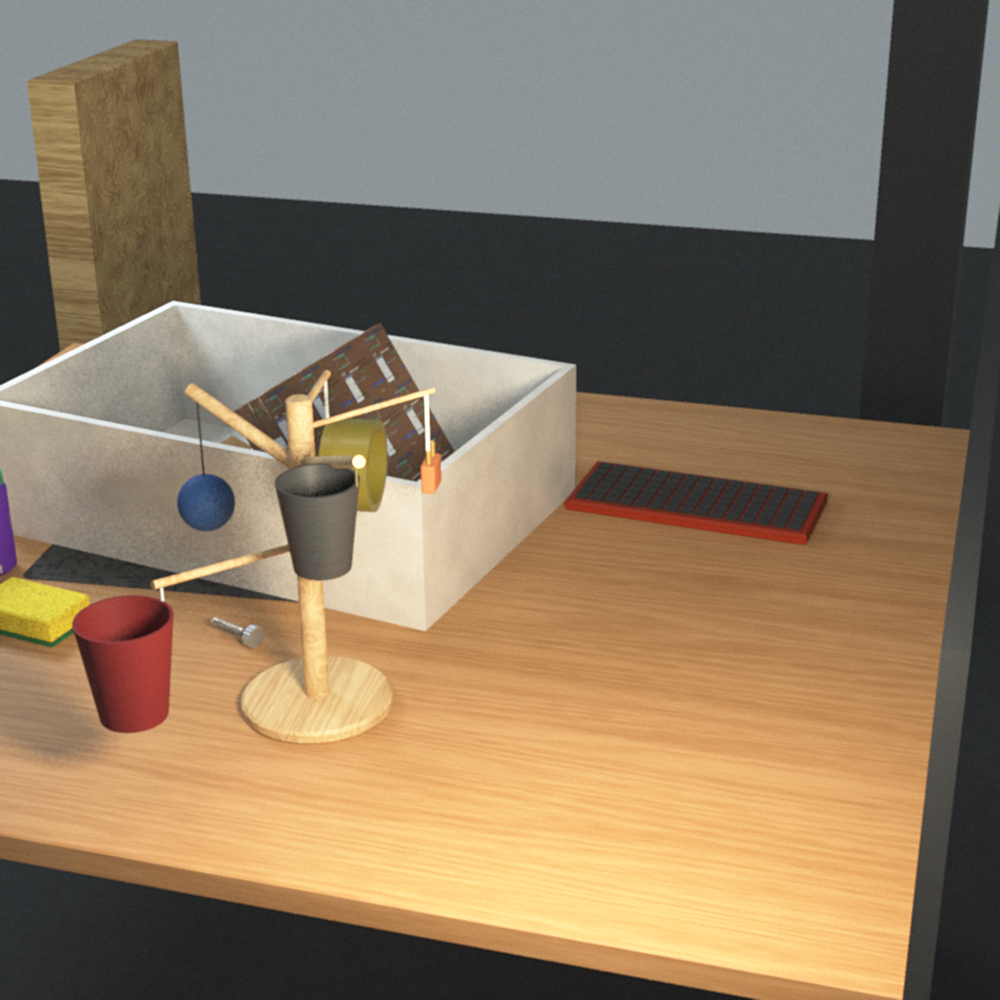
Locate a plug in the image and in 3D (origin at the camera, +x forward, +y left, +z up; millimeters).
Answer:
(431,471), at (1645, 65, 27)

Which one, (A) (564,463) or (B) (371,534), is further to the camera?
(A) (564,463)

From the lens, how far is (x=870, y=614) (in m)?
1.90

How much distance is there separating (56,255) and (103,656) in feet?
7.51

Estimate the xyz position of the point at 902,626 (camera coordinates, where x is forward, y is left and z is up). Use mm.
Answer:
(1876, -434, -136)

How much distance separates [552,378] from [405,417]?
20.0cm

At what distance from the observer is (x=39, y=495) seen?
6.755ft

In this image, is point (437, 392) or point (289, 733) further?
point (437, 392)

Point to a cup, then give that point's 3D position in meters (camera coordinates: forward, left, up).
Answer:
(129, 665), at (1.510, 0.322, -0.144)

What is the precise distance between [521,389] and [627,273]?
3823 mm

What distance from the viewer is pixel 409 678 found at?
1.79 m

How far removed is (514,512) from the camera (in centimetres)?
204.0

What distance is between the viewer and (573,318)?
549.5 centimetres

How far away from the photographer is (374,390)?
7.004 feet

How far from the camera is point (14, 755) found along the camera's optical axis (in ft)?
5.46

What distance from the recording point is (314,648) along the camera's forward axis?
1702 millimetres

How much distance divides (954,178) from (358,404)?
1.62 m

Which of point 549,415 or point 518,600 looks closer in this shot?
point 518,600

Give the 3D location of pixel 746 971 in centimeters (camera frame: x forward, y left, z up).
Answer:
(137.7, -19.5, -37.3)
